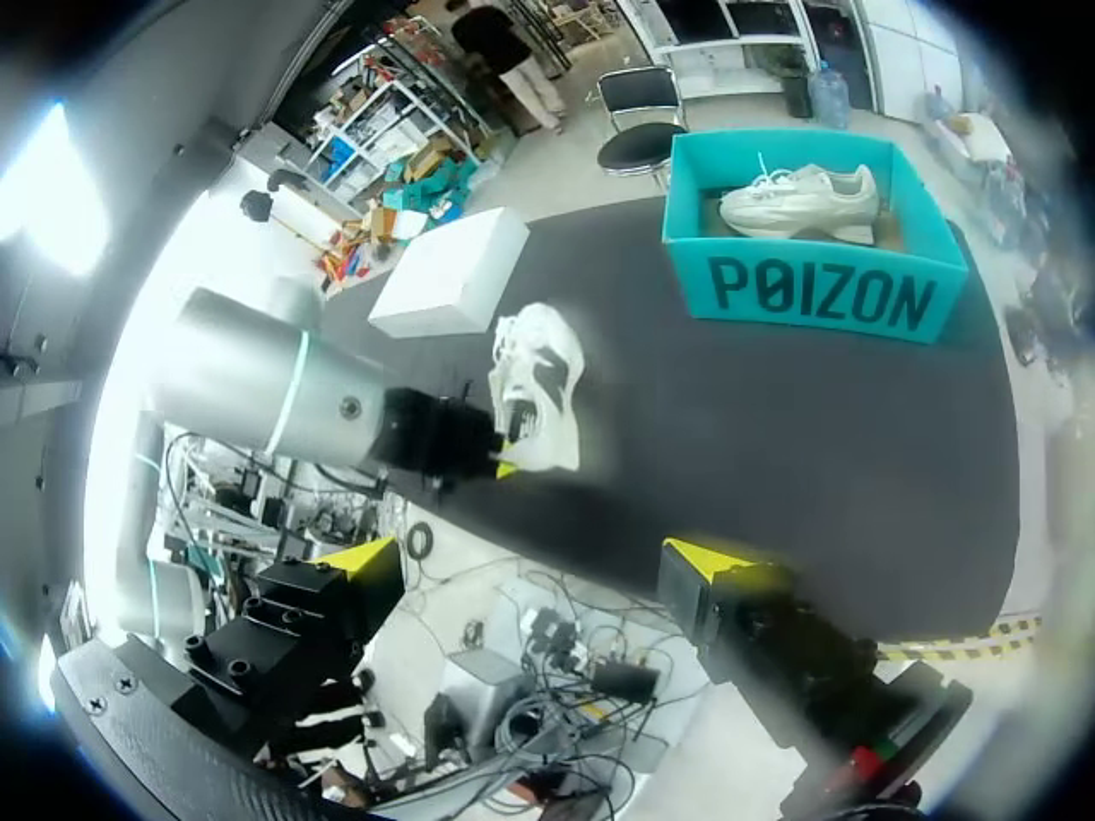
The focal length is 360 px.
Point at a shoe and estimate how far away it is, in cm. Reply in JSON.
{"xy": [539, 385], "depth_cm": 46.8}
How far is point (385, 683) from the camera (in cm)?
145.5
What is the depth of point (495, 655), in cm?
109.8
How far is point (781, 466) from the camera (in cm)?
35.8
